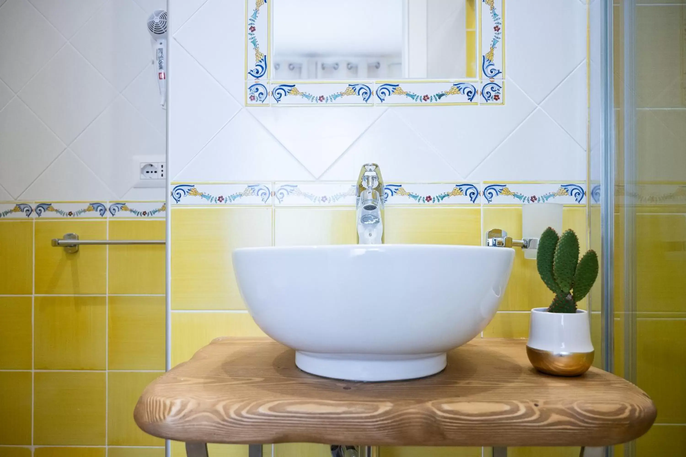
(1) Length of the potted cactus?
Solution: ~8.9 inches
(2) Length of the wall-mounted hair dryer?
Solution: ~9.5 inches
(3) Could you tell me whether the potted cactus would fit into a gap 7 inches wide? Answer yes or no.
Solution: Yes
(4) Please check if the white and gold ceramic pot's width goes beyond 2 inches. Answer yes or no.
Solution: Yes
